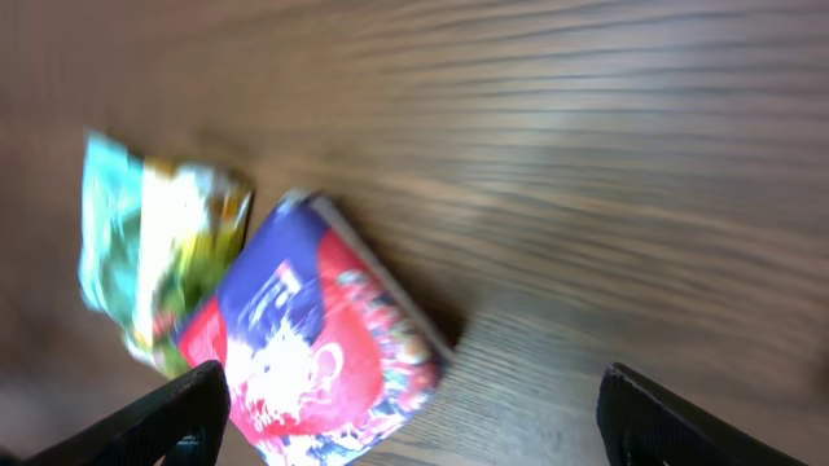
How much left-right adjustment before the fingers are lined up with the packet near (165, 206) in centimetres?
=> 14.5 cm to the left.
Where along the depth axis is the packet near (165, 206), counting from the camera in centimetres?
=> 24.5 cm.
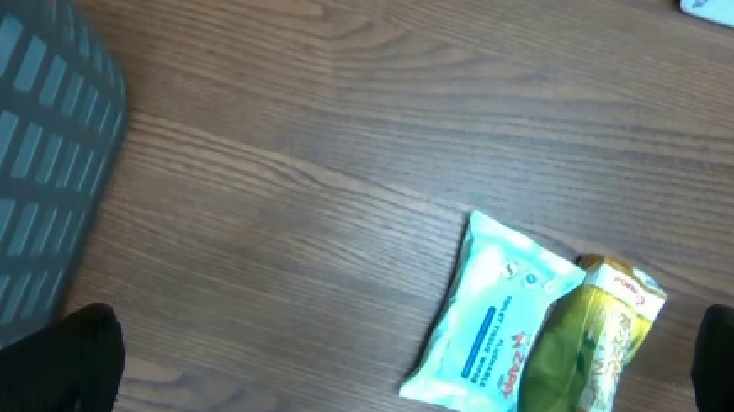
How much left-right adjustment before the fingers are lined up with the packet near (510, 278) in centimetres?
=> 7.5 cm to the right.
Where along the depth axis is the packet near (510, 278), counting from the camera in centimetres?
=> 37.3 cm.
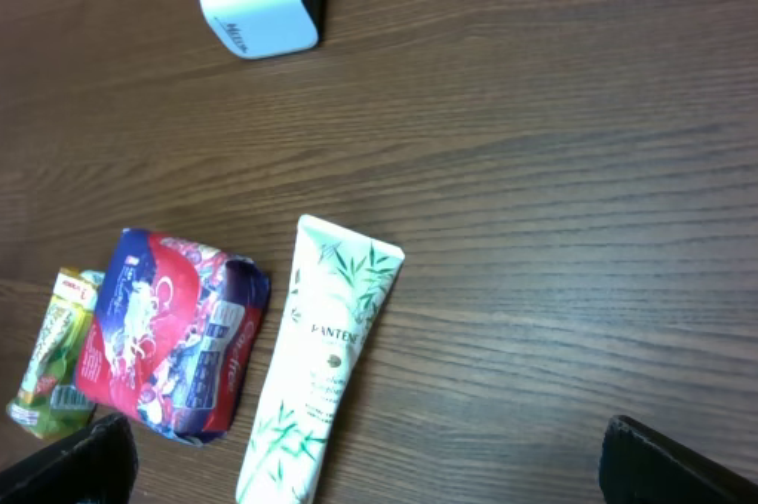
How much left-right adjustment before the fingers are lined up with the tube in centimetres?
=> 1.4 cm to the left.
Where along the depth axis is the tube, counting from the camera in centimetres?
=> 30.4 cm.
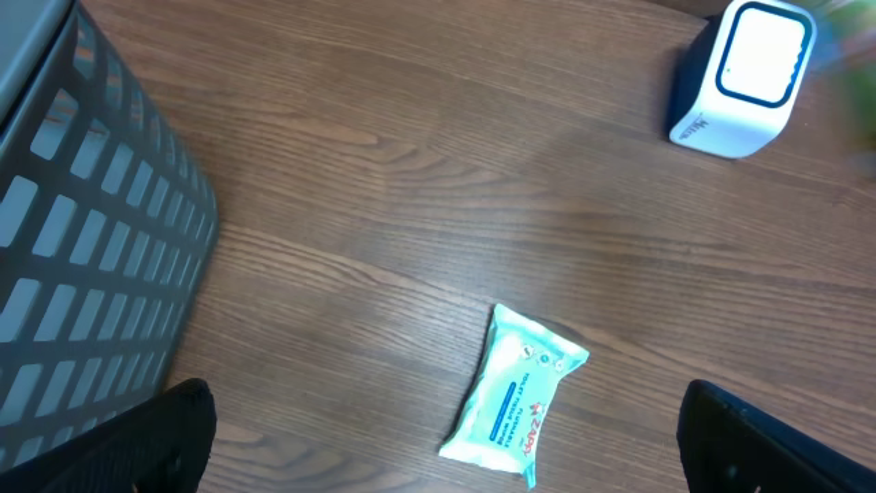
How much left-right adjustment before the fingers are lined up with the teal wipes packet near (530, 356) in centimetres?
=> 7.5 cm to the right.
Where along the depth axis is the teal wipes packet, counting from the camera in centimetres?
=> 37.3 cm.
